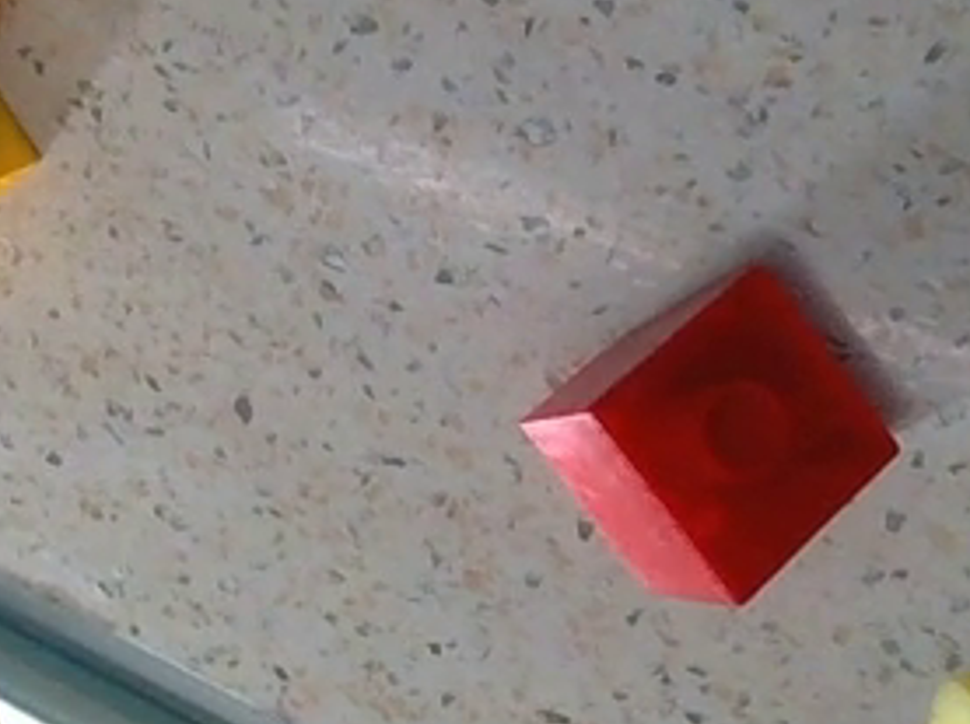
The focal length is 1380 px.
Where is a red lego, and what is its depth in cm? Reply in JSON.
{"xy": [719, 431], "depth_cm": 17.5}
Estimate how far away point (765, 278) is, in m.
0.182
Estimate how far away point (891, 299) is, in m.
0.181
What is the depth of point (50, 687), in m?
0.289
